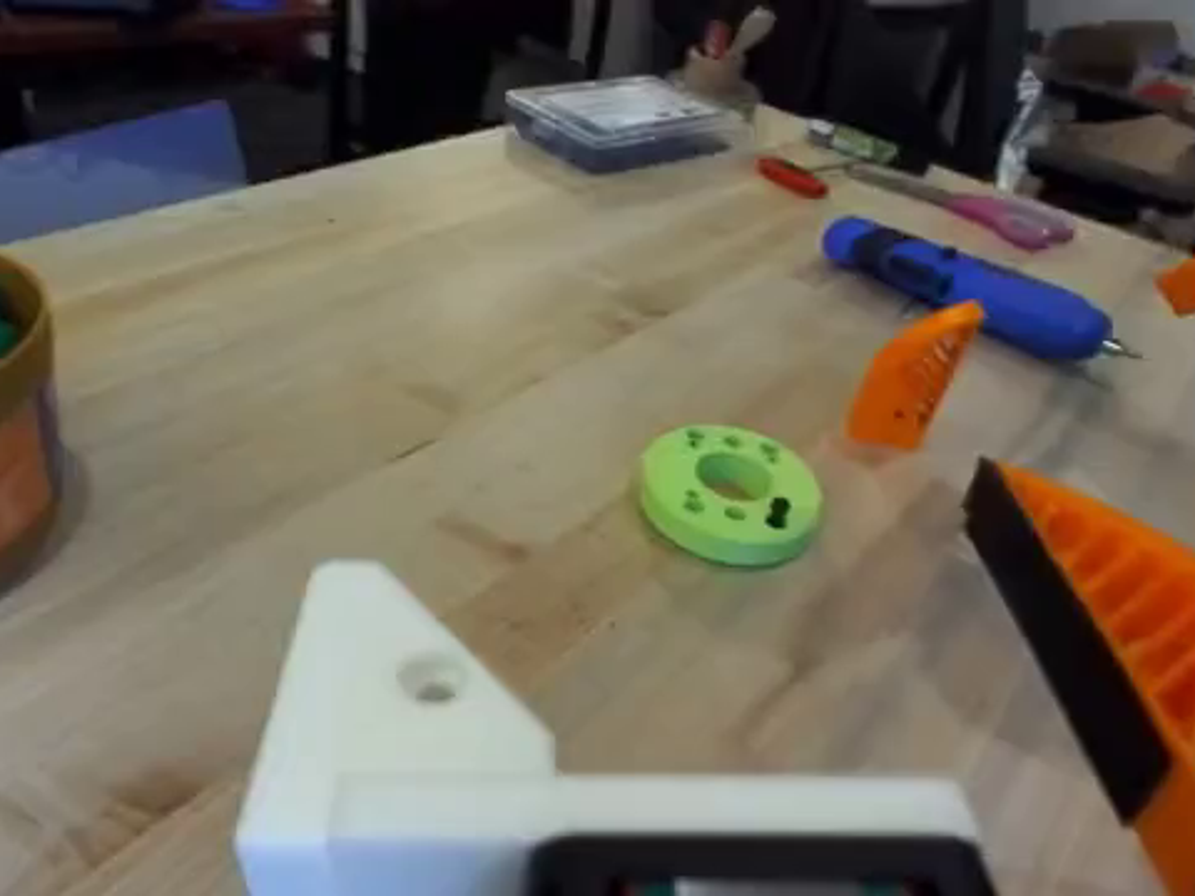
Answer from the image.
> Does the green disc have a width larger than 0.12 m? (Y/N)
N
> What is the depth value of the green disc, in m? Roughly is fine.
0.45
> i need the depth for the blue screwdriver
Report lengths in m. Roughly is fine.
0.60
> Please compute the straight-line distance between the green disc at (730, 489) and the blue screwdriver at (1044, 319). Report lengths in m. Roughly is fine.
0.30
